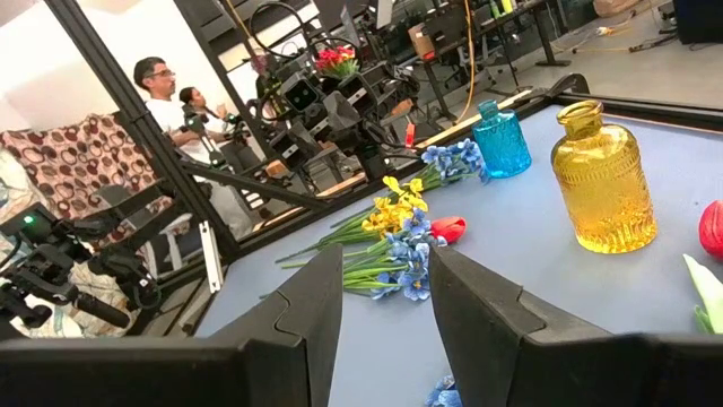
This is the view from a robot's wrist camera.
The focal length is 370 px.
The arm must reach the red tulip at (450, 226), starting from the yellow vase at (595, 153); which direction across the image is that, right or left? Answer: left
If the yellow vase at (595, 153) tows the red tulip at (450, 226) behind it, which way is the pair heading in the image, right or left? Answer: right
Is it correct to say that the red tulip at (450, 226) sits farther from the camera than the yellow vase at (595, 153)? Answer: yes
